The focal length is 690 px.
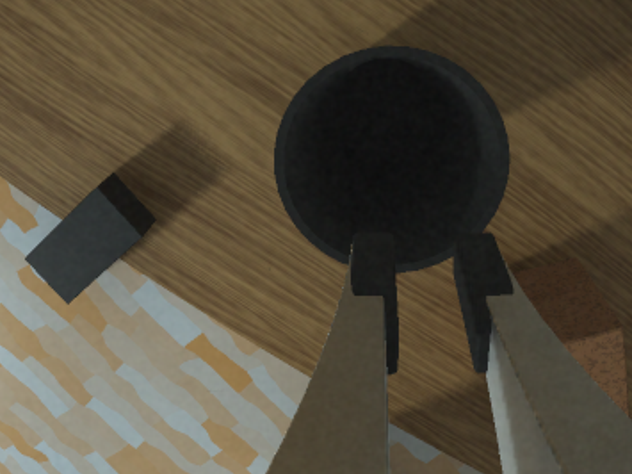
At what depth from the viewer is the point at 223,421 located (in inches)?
13.80

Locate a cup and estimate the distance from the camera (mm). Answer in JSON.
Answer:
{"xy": [392, 154], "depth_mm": 286}

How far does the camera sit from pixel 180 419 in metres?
0.35

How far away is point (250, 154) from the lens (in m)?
0.29

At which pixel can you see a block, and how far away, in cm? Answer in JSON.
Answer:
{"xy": [91, 237], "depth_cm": 29.2}

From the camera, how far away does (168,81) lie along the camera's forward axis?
28.6cm

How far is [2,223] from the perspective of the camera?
31.7 centimetres
